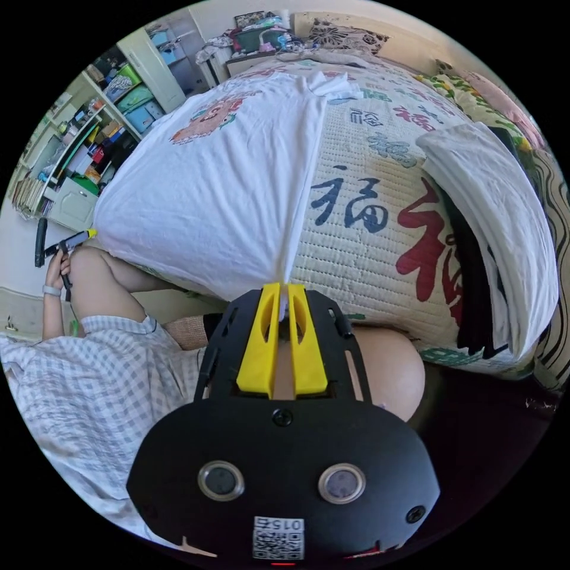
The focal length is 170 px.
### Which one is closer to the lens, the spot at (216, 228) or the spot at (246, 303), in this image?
the spot at (246, 303)

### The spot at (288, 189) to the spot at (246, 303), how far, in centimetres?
about 15.7 centimeters

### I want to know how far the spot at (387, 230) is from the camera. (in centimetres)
about 15.7 centimeters

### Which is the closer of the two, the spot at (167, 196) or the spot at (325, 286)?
the spot at (325, 286)

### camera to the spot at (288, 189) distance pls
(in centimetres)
about 18.2 centimeters

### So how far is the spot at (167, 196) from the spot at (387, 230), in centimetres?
about 33.1 centimeters

